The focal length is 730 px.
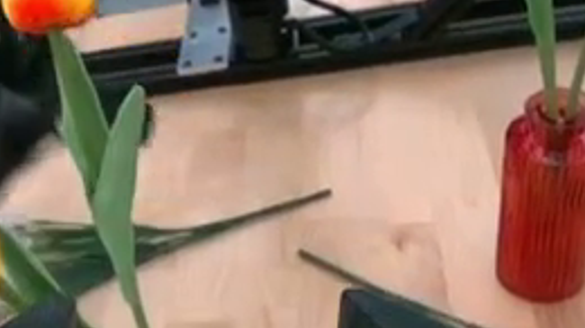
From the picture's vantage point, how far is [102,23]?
0.847 metres

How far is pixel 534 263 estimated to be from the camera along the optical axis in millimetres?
470

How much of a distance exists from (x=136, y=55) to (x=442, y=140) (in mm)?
326

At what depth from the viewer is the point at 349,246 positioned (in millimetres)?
542

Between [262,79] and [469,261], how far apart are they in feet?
0.946

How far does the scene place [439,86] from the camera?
0.675 m

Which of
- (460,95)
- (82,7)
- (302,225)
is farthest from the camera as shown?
(460,95)

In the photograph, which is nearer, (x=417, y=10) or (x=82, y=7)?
(x=82, y=7)

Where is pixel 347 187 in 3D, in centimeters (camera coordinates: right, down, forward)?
(4.0, 1.9, 59.0)

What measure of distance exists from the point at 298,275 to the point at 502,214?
0.140m

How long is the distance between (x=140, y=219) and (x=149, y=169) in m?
0.063

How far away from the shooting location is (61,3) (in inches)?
9.51

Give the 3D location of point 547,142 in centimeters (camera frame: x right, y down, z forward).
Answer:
(13.3, -1.0, 42.7)

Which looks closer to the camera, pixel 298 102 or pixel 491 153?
pixel 491 153

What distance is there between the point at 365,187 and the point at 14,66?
30.5 cm

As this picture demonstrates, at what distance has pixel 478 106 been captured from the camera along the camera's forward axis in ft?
2.118

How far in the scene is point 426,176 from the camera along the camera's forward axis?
58.8 centimetres

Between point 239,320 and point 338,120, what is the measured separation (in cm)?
22.6

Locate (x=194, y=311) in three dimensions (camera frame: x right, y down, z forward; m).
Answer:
(-0.070, 0.105, 0.511)

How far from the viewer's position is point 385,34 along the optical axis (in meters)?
0.704

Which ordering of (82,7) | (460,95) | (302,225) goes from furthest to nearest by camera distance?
(460,95), (302,225), (82,7)

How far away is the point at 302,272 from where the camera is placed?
52.7 cm

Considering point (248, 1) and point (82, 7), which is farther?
point (248, 1)
